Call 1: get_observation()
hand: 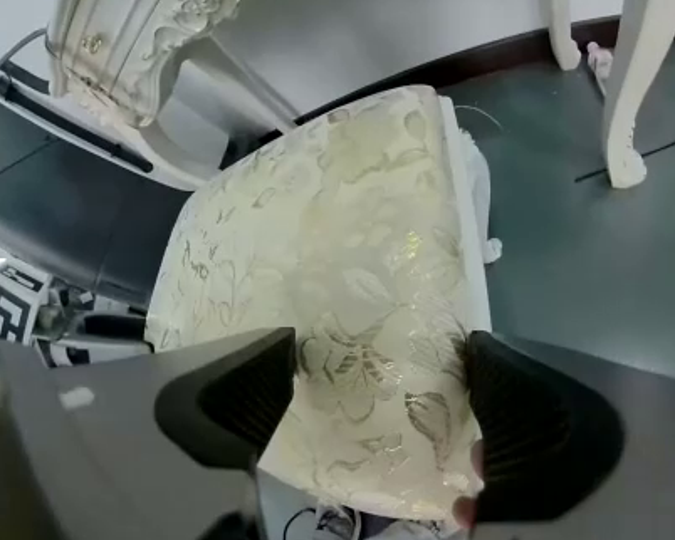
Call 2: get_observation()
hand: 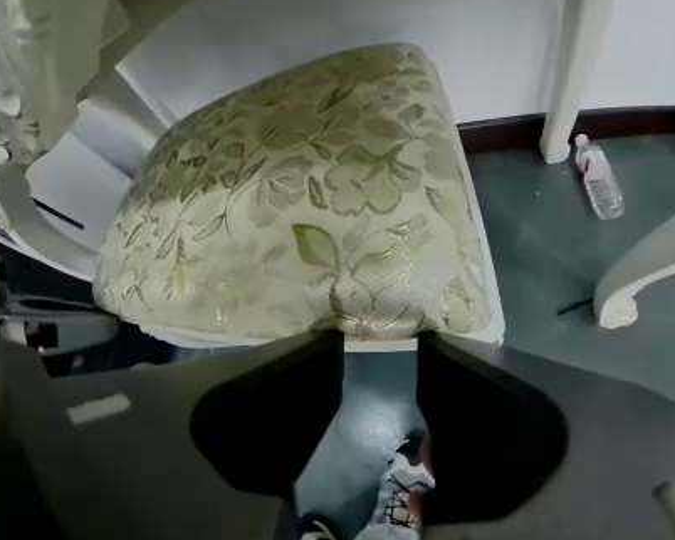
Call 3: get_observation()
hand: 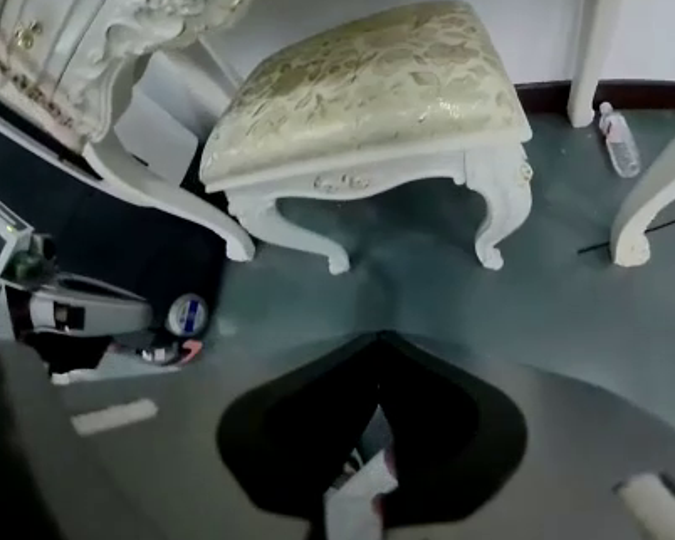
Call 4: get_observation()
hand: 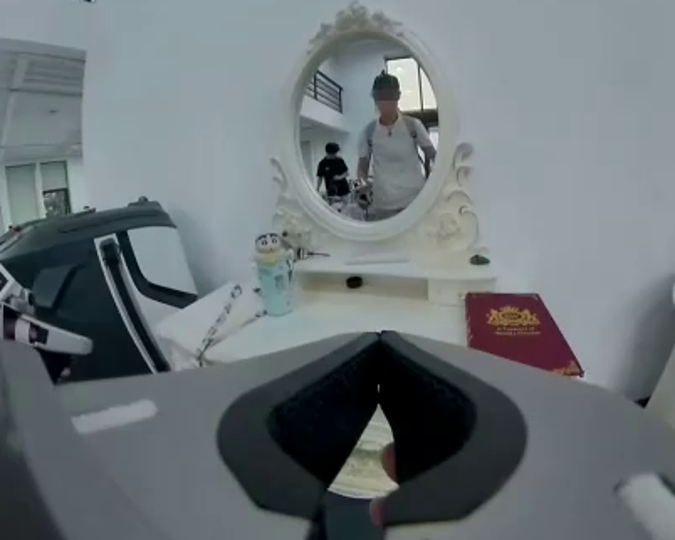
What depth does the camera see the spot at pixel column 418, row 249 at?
70.2 centimeters

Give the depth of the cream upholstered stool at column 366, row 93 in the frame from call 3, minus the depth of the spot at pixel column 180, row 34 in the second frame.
-16.5 centimeters

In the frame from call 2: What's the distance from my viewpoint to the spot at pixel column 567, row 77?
22.8 centimeters

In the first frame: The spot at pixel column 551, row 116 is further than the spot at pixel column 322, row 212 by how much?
27.5 centimeters

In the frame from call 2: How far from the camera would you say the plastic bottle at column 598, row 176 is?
35.3 centimeters

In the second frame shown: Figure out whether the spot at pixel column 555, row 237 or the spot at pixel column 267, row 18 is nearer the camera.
the spot at pixel column 267, row 18

